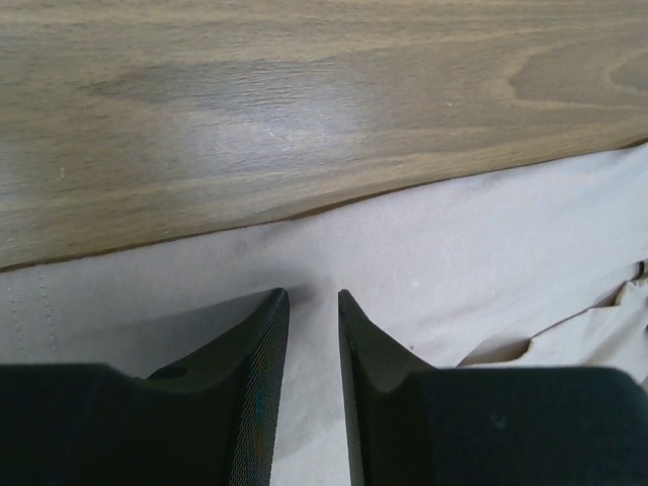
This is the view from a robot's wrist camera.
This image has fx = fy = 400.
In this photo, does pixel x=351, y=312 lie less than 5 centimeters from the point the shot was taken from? No
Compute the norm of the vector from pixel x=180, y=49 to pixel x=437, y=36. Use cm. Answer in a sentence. I get 11.1 centimeters.
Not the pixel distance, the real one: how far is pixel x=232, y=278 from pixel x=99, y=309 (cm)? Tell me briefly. ~4.3 centimeters
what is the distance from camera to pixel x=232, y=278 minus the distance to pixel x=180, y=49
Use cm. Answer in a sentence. I'd say 2.4 centimeters.
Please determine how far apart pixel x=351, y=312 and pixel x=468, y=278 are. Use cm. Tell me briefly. approx 11.9 centimeters
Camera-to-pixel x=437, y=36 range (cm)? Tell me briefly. Roughly 17.1 centimeters.
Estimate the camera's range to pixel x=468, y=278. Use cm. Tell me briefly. Roughly 21.4 centimeters.
